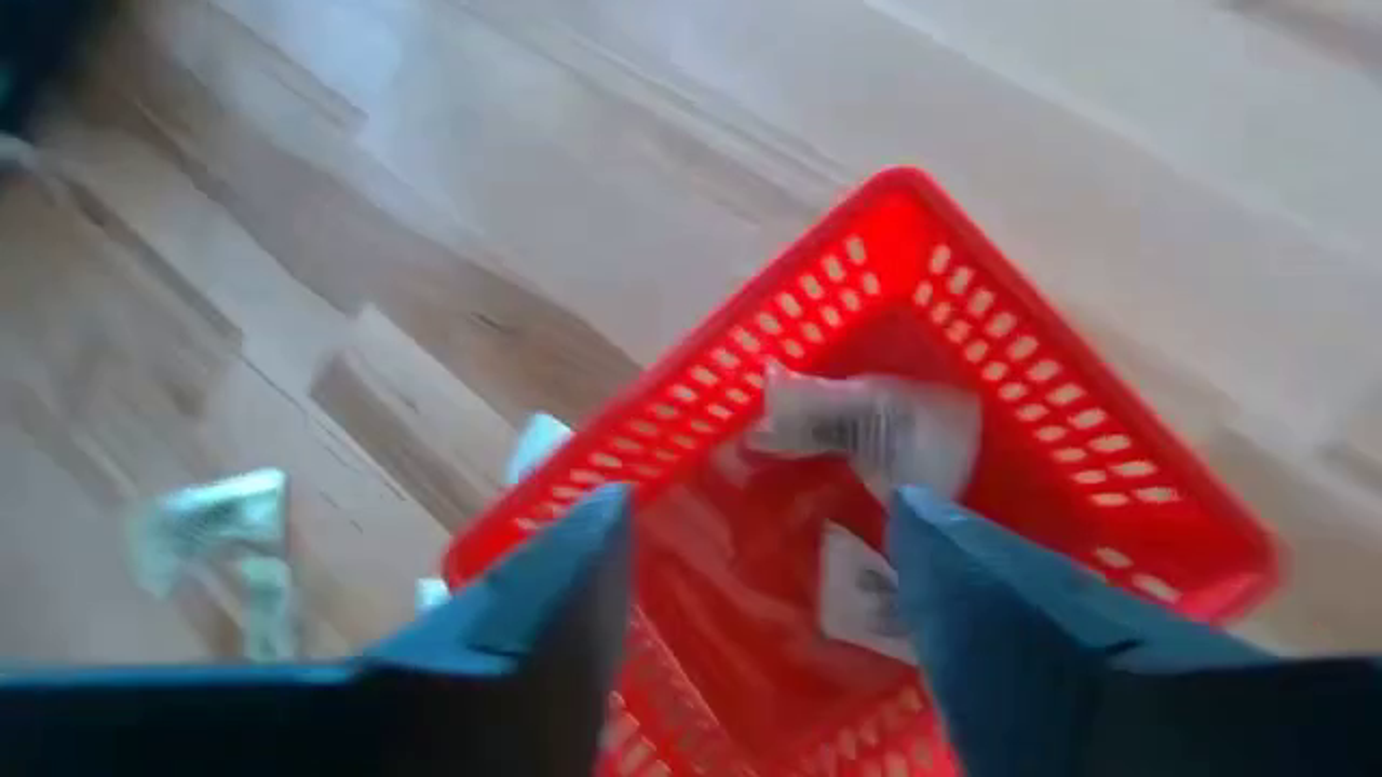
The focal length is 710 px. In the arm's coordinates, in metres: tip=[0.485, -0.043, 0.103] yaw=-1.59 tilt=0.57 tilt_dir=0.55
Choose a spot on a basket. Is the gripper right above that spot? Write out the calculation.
Basket: at (890, 294)
Spot straight below the gripper: (852, 493)
Gap right in the picture: about 0.013 m
Gap up in the picture: about 0.056 m
Picture right, in the arm's axes = (cos(yaw), sin(yaw)) = (cos(-1.59), sin(-1.59)) = (-0.019, -1.000)
Picture up, in the arm's axes = (-sin(yaw), cos(yaw)) = (1.000, -0.019)
Move = gap right * picture right + gap up * picture up = 0.013 * (-0.019, -1.000) + 0.056 * (1.000, -0.019) = (0.056, -0.014) m
New position = tip + move = (0.485, -0.043) + (0.056, -0.014) = (0.541, -0.057) m
Length of the move = sqrt(0.056^2 + (-0.014)^2) = 0.058 m
Lined up (within 0.02 m)? 0.058 >= 0.02, so no
